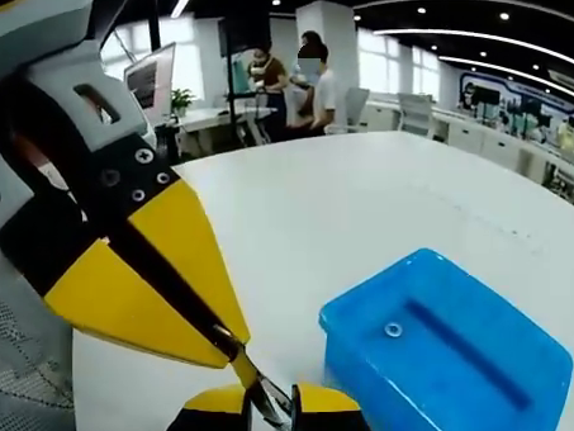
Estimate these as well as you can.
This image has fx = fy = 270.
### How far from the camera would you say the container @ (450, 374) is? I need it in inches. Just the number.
5.7

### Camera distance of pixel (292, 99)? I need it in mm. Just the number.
2289

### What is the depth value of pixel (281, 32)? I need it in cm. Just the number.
367.5

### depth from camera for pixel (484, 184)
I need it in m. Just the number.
0.515

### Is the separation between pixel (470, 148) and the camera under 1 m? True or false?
false

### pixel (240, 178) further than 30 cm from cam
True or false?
true

